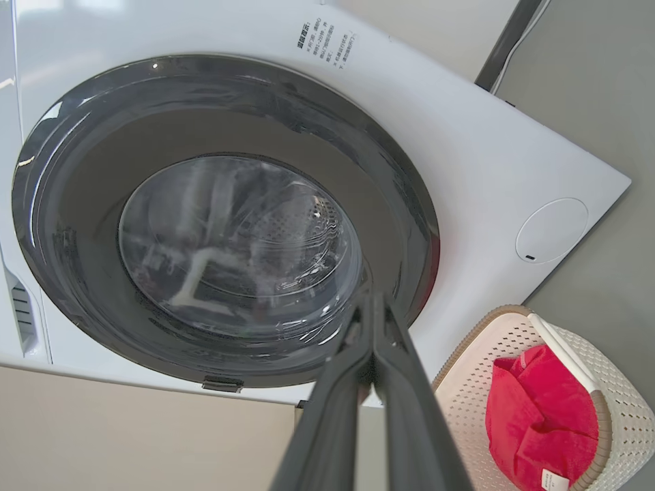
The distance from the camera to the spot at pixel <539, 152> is 34.5 cm.
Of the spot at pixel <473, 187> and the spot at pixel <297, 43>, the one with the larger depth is the spot at pixel <473, 187>.
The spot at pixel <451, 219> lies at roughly 39.5 cm from the camera.
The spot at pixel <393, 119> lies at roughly 32.7 cm from the camera.
